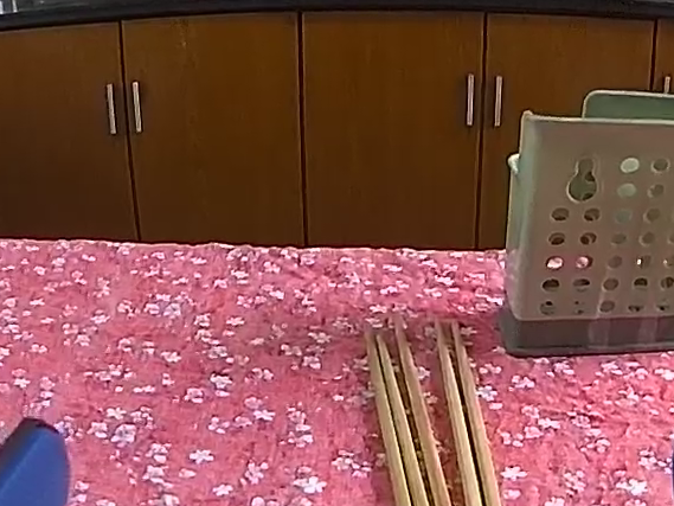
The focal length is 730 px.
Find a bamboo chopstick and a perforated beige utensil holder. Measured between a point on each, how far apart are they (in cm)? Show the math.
Bamboo chopstick: at (467, 378), depth: about 39.0 cm
Perforated beige utensil holder: at (624, 196), depth: about 38.0 cm
Difference in the image plane: about 13.1 cm
Depth difference = 39.0 - 38.0 = 1.0 cm
Straight-line distance = sqrt(difference in the image plane^2 + depth difference^2) = sqrt(13.1^2 + 1.0^2) = 13.1 cm
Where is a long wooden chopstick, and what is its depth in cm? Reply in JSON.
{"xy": [374, 351], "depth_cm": 41.6}
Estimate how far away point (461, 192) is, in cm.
159.1
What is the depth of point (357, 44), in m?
1.464
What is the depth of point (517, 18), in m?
1.451
